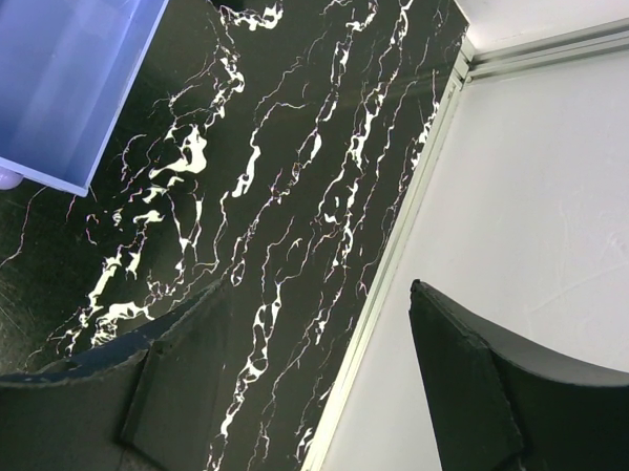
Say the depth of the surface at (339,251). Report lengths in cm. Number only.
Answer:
45.9
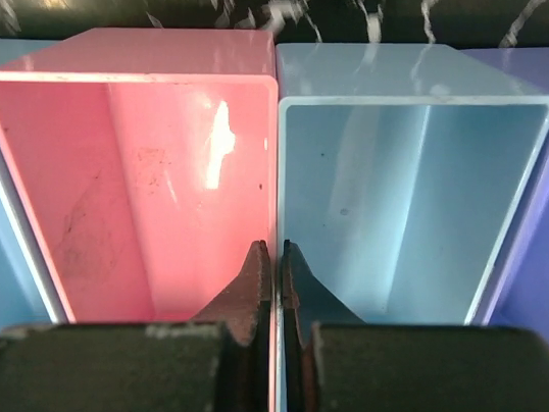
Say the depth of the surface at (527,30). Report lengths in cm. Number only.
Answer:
16.0
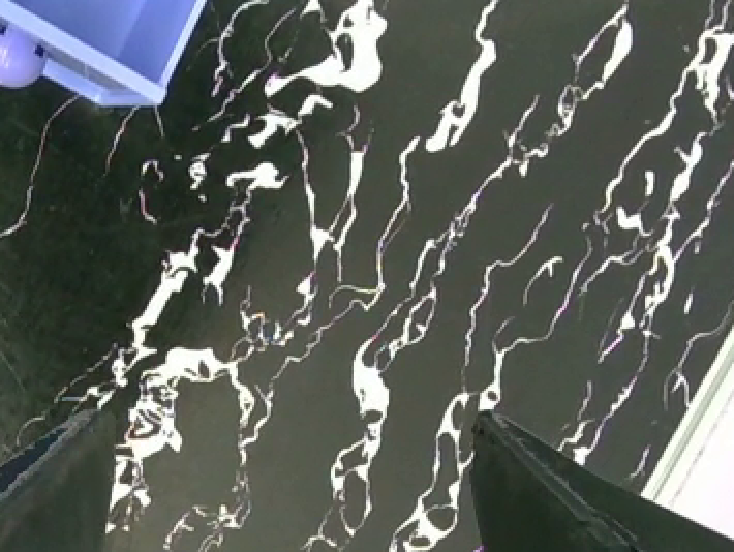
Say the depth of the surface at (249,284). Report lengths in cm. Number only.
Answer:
32.0
